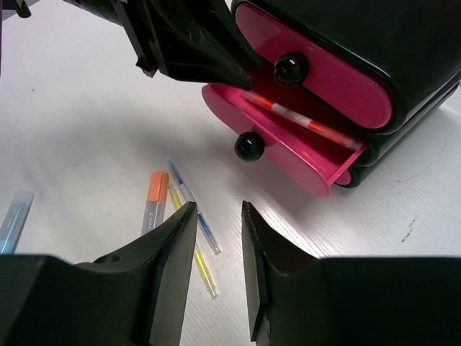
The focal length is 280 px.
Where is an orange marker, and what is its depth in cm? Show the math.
Location: (154, 213)
Opposite edges: (146, 202), (164, 205)
Size in pixels = sqrt((164 - 146)^2 + (205 - 202)^2) = 18 px
Real size: about 2.4 cm
Distance = focal length * real size / size in pixels = 280 * 2.4 / 18 = 37.3 cm
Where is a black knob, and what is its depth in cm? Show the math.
Location: (250, 144)
Opposite edges: (239, 157), (260, 136)
Size in pixels = sqrt((260 - 239)^2 + (157 - 136)^2) = 30 px
Real size: about 2.9 cm
Distance = focal length * real size / size in pixels = 280 * 2.9 / 30 = 27.1 cm
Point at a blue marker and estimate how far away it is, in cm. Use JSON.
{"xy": [16, 215], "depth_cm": 37.9}
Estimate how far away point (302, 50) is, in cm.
23.7
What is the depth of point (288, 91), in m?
0.318
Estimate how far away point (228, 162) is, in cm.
38.7
